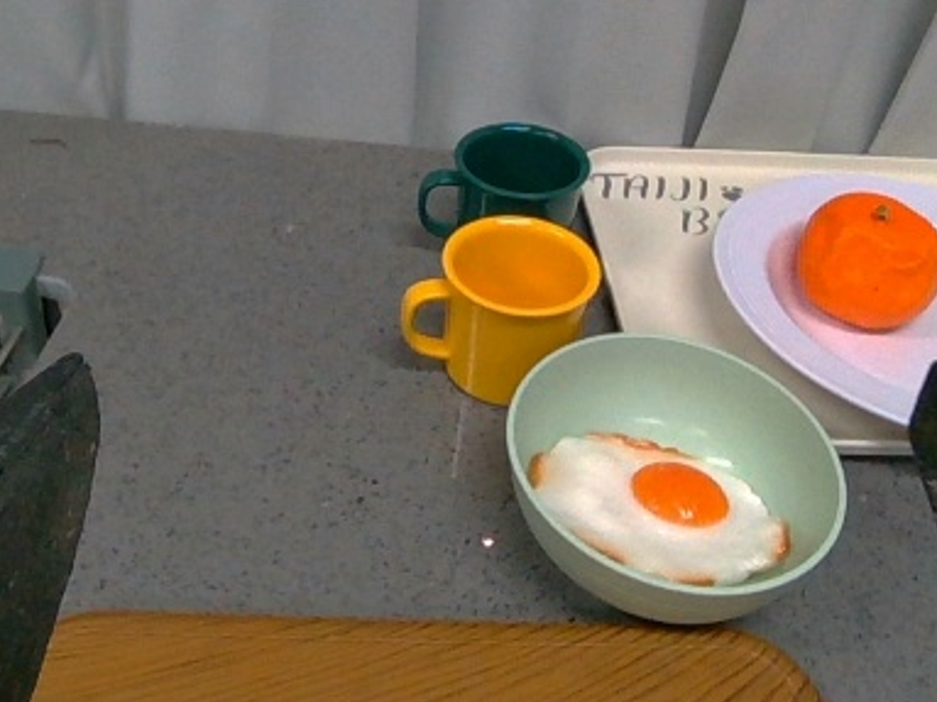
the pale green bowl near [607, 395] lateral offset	Right 8.2 centimeters
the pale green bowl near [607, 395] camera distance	44.8 centimeters
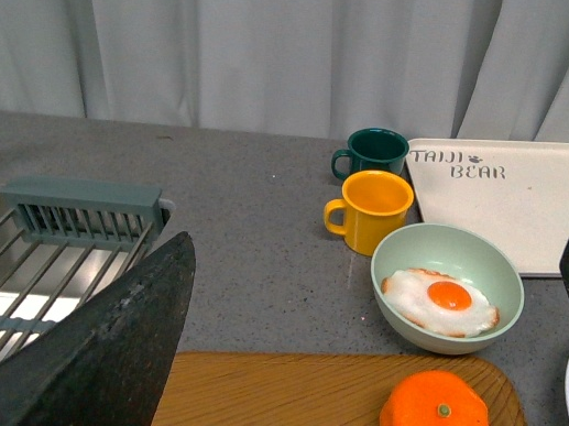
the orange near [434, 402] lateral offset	Right 5.4 centimeters
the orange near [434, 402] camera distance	28.0 centimeters
